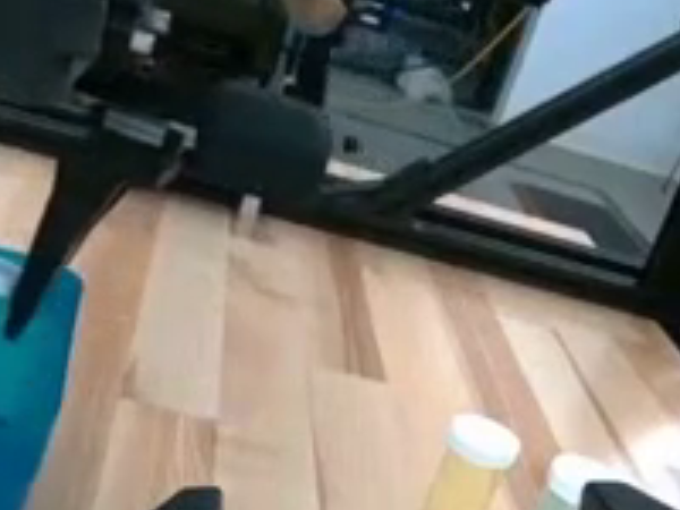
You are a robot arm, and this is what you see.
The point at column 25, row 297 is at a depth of 0.361 metres.
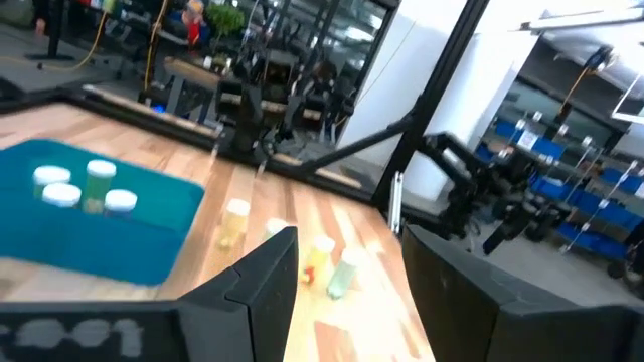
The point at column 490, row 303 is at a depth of 0.060 metres.
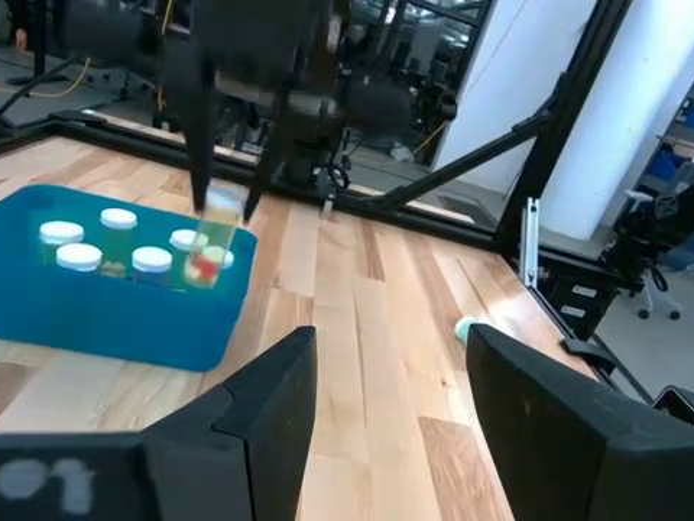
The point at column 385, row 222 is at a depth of 0.783 metres.
